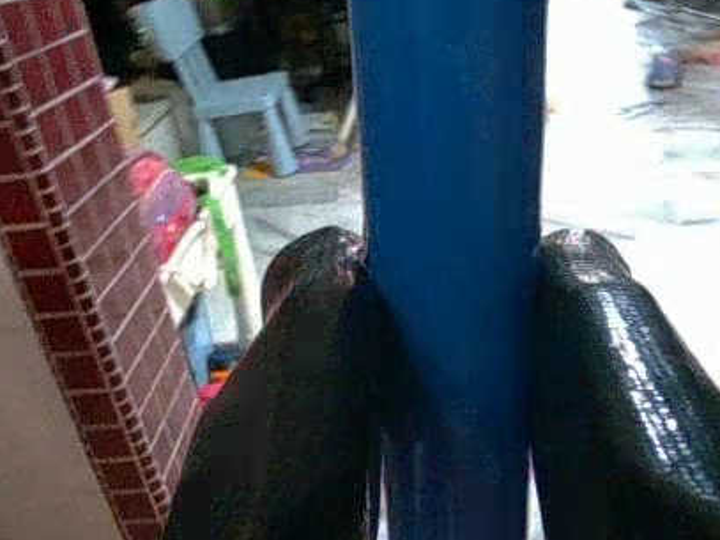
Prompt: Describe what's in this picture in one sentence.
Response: Two black gripper fingers sit on either side of a blue vertical bar or cylinder, with red tiles on the left and a light-coloured chair and colourful clutter blurred in the background.

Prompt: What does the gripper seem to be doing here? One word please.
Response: Grasping

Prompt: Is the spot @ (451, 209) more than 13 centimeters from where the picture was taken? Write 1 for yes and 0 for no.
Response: 0

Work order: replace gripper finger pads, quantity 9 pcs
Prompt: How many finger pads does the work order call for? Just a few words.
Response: 9 pcs

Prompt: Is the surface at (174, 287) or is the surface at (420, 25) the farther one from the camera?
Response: the surface at (174, 287)

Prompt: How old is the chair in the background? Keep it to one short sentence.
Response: I can't tell its age from a photo.

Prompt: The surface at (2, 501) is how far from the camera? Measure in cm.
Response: 91.3 centimeters

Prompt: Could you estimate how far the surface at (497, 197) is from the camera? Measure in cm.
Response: 7.5 centimeters

